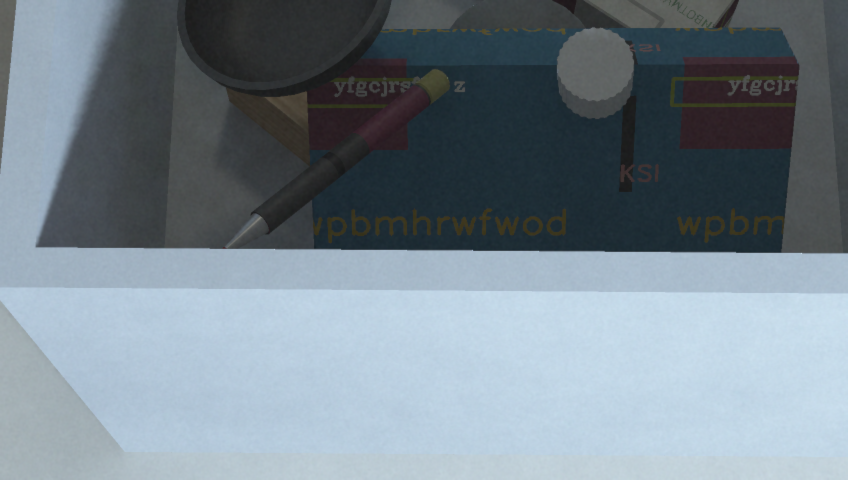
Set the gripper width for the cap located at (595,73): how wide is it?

0.025 metres

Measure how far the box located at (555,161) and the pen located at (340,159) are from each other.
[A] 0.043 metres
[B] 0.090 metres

B

